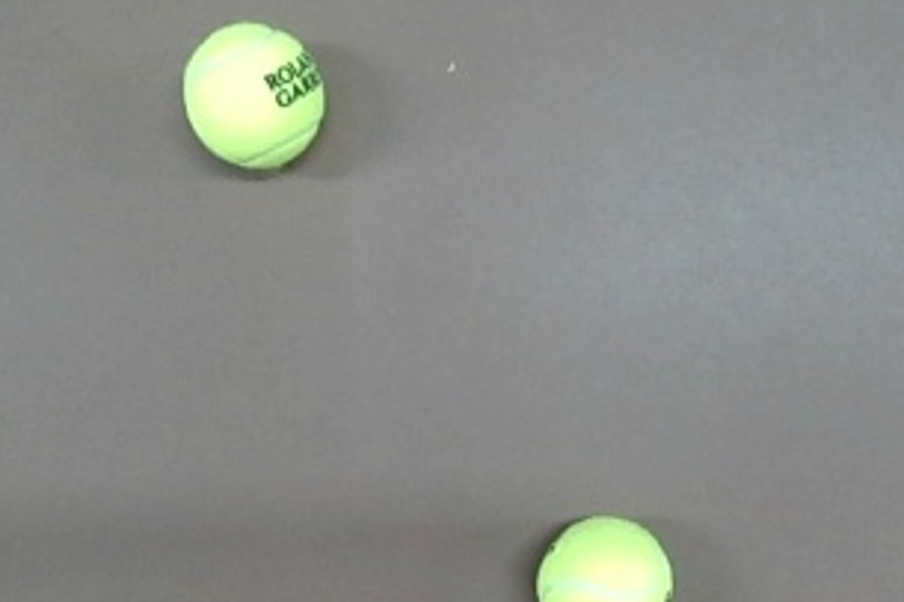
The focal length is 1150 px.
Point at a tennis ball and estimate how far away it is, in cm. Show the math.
Position in the image: (253, 78)
Edges: (254, 25), (254, 167)
Span in the image = 167 − 25 = 142 px
True span ≈ 6.6 cm
Depth = focal length × true span ÷ span in the image = 1150 × 6.6 ÷ 142 = 53.5 cm
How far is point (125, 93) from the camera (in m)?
0.603
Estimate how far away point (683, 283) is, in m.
0.601
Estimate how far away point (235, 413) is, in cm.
61.6
